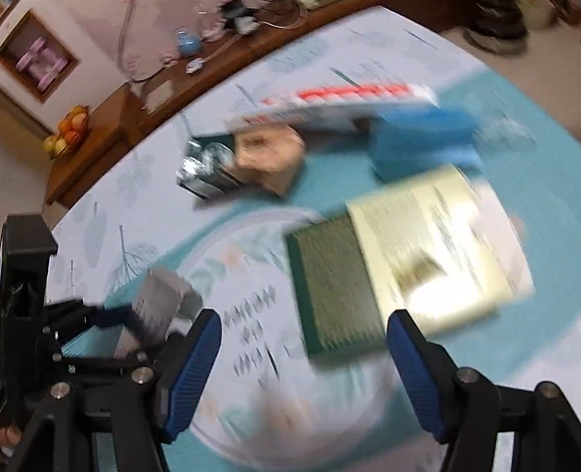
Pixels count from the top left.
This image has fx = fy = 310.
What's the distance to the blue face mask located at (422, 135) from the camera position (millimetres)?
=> approximately 181 millimetres
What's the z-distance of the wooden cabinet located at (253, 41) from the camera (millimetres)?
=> approximately 985 millimetres
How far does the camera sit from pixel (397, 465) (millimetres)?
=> approximately 135 millimetres
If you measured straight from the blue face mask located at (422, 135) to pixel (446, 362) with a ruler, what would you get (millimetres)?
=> approximately 153 millimetres
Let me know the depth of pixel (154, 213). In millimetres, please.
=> approximately 300 millimetres
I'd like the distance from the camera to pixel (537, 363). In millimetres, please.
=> approximately 125 millimetres
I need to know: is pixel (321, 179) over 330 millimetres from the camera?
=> nope
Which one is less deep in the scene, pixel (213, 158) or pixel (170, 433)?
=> pixel (170, 433)
